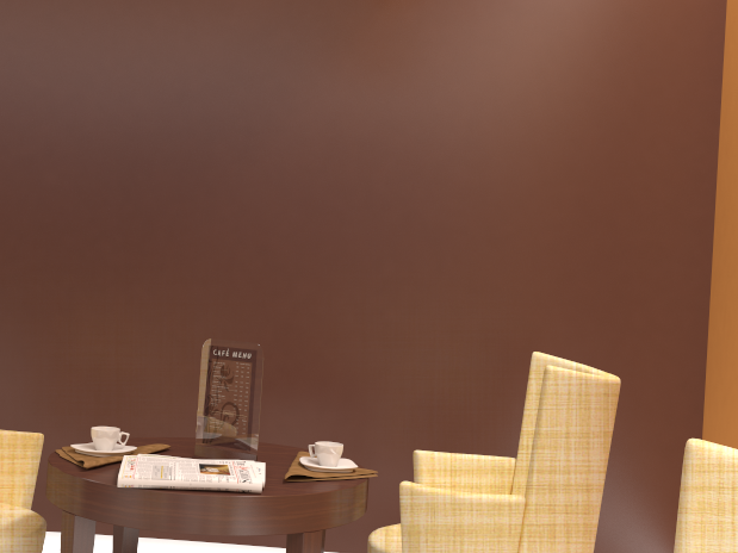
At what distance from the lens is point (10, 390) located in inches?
168

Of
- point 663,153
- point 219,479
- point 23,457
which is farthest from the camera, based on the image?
point 663,153

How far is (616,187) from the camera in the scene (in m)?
4.30

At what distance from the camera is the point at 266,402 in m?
4.34

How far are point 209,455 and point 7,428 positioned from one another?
1.69m

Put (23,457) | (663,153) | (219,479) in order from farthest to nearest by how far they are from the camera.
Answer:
(663,153) → (23,457) → (219,479)

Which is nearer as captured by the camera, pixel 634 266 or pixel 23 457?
pixel 23 457

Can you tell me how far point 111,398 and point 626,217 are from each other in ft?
7.27

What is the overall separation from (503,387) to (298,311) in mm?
885

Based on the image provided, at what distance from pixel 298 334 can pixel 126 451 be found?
1559 millimetres

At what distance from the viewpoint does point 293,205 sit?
435 cm

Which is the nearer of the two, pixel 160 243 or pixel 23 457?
pixel 23 457

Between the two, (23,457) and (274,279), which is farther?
(274,279)

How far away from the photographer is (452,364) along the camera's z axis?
4320 millimetres

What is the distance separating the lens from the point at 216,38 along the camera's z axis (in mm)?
4344

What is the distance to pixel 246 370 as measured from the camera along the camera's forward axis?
9.54 feet

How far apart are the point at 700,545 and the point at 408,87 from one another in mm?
3191

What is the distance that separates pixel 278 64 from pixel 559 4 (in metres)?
1.17

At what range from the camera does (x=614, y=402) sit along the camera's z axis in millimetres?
2926

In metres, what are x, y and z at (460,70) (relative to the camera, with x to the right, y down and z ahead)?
(0.37, -0.84, 4.34)

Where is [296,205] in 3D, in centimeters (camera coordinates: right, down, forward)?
(-30, -29, 434)

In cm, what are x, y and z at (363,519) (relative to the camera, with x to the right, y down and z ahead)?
(-3, 99, 433)

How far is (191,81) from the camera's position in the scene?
4.34 m
